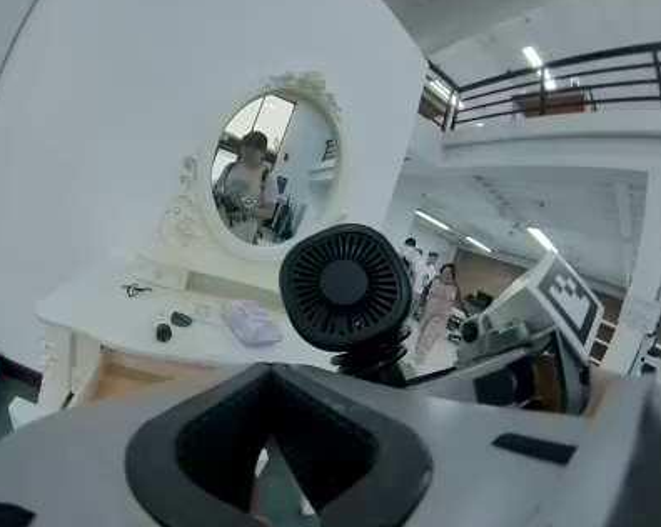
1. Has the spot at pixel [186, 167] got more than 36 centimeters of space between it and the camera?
yep
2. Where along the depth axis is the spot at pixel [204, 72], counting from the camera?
24.7 inches
